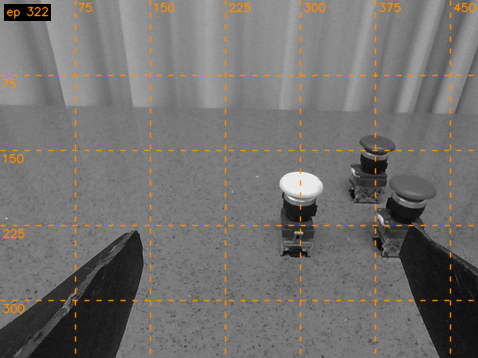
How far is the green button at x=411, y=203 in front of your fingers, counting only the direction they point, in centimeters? Approx. 14.4 centimeters
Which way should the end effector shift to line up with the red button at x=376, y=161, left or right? Right
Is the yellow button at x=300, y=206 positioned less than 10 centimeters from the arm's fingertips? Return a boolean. False
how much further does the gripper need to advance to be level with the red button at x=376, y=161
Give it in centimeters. Approx. 23.4 centimeters
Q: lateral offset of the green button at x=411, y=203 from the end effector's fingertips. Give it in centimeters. 14.0 centimeters right
